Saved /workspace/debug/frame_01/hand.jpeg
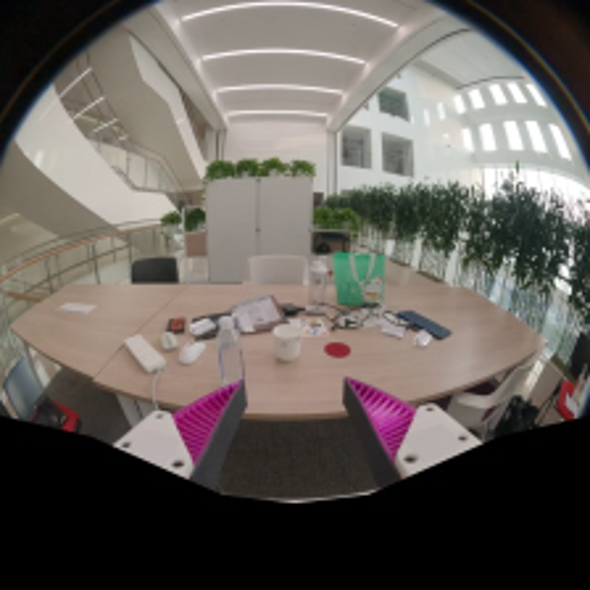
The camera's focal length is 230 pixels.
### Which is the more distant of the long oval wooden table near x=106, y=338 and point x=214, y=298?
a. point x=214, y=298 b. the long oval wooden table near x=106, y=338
a

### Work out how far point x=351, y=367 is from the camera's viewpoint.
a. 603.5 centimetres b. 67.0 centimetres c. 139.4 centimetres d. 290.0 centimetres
b

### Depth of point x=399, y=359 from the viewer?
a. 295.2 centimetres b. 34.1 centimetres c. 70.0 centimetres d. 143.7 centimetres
c

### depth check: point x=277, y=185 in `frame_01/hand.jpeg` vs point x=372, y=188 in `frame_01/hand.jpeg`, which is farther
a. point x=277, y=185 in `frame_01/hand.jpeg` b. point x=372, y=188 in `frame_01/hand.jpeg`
b

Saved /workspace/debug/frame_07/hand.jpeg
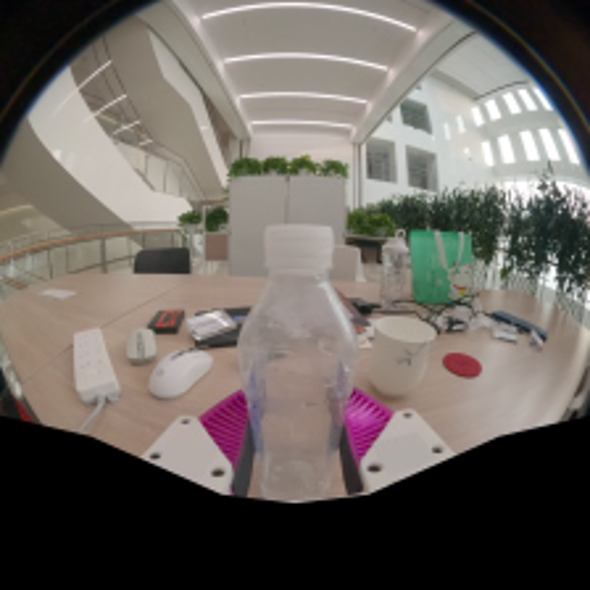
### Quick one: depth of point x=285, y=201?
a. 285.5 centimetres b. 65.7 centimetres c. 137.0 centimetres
a

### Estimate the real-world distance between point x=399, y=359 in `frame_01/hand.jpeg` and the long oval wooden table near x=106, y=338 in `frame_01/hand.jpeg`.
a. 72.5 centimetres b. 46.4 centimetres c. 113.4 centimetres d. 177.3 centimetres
c

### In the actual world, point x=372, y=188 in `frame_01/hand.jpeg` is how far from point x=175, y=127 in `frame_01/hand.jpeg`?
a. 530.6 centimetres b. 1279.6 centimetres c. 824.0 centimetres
a

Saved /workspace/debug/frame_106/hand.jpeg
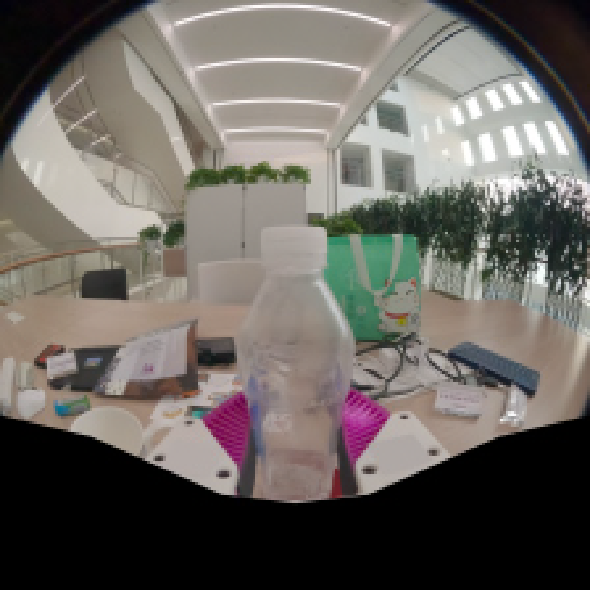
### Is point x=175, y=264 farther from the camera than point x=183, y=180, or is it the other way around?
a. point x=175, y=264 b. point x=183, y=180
b

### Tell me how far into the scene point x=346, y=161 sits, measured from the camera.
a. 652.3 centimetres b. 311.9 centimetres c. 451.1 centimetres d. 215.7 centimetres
a

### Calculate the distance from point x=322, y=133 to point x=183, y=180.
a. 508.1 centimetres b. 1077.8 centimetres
a

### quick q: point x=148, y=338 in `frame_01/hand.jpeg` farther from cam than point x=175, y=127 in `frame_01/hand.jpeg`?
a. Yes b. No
b

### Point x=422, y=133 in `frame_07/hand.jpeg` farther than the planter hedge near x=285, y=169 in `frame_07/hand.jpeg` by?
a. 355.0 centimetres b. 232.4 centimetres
b

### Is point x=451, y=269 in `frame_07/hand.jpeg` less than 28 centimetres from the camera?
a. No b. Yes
a

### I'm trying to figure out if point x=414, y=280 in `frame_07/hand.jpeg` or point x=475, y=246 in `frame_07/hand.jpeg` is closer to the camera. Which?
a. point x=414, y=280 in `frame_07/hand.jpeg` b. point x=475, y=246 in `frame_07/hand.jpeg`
a

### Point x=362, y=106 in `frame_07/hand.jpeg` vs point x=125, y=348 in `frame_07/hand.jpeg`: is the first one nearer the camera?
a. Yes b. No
b

